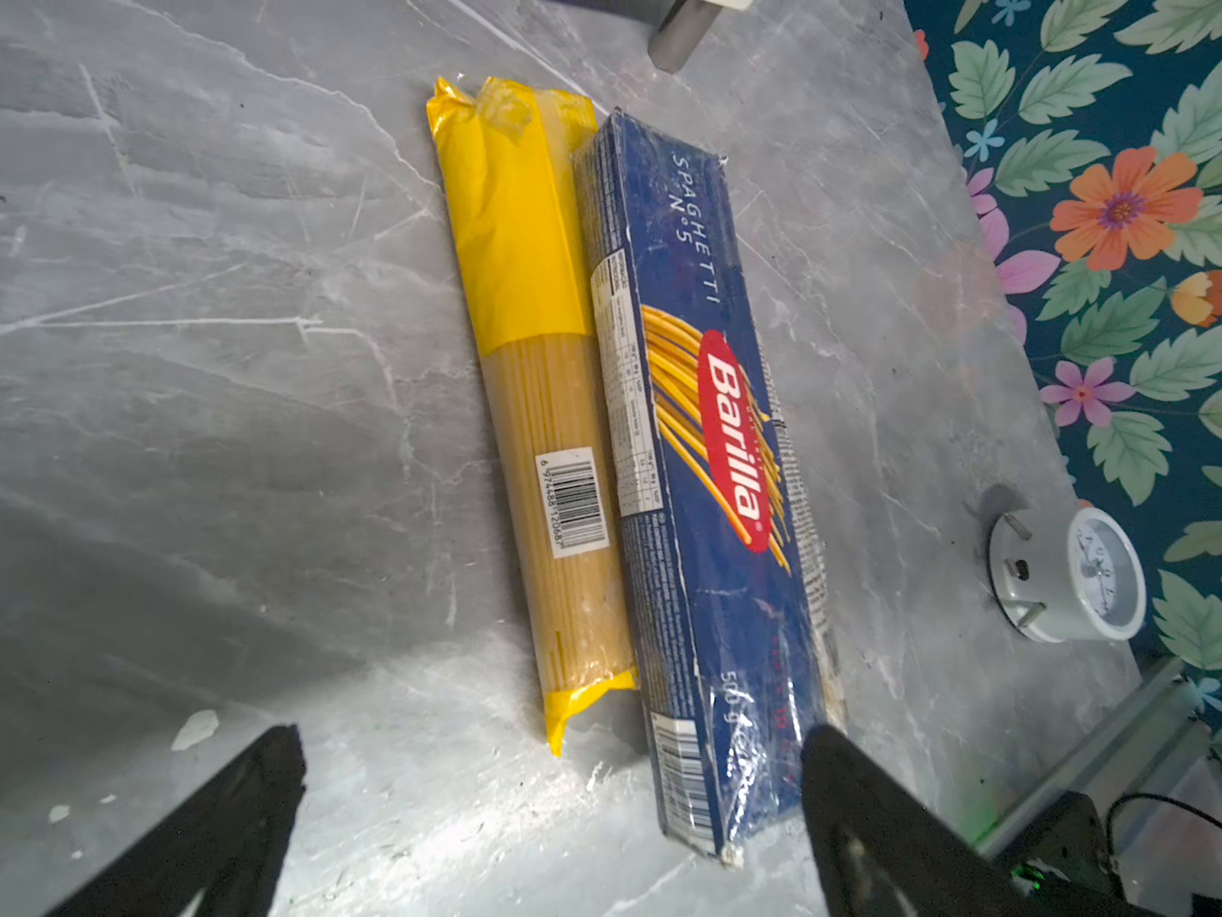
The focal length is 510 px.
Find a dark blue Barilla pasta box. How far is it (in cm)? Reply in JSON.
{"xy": [709, 488], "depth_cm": 18.5}
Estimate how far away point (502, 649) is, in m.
0.21
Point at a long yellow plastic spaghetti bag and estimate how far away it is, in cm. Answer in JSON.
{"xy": [505, 135], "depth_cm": 22.8}
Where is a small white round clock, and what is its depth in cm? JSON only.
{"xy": [1066, 571], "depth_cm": 32.3}
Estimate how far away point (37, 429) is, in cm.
16.5
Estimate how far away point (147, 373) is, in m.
0.18
